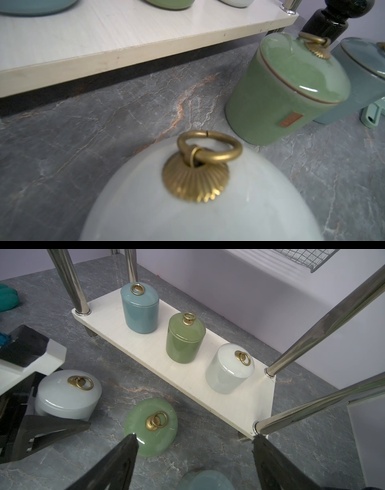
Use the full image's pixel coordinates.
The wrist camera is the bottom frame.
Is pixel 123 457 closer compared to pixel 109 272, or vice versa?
pixel 123 457

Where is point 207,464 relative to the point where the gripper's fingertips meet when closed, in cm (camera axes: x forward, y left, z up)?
(18.1, -2.7, -13.7)

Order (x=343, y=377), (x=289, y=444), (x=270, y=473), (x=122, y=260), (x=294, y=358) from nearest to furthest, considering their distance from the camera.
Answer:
(x=270, y=473)
(x=294, y=358)
(x=289, y=444)
(x=343, y=377)
(x=122, y=260)

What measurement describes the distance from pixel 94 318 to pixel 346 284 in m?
0.66

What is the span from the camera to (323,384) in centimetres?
52.2

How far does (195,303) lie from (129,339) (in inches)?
14.44

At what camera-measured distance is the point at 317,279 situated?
0.39 metres

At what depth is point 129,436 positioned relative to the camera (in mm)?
88

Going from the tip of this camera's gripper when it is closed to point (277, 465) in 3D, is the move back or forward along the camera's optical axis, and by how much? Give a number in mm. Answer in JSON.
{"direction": "back", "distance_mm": 27}

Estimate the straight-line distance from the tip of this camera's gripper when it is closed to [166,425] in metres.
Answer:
0.13

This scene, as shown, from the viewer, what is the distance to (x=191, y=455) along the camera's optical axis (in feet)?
0.91

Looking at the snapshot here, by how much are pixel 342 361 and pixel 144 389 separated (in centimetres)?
66.6

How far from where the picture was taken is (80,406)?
191 millimetres

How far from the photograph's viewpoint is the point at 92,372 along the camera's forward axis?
313 millimetres

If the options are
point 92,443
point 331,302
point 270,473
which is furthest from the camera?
point 331,302

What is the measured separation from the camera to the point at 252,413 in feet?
0.96

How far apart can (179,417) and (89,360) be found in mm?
251

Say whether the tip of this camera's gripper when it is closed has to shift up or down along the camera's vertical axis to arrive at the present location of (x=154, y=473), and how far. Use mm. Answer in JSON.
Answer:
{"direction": "down", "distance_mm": 132}

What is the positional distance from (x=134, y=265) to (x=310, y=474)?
0.64 metres

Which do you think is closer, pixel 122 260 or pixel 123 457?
pixel 123 457

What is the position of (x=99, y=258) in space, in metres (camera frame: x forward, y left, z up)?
(0.566, 0.396, 0.424)

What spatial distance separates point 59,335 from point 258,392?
0.52m

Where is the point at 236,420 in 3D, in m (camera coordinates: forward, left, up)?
(0.274, -0.087, -0.102)

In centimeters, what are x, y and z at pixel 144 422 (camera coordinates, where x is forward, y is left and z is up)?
(20.1, 7.3, -7.8)

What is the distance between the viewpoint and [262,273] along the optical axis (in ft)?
1.43

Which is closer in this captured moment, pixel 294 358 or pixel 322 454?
pixel 294 358

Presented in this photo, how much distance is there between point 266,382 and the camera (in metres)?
0.35
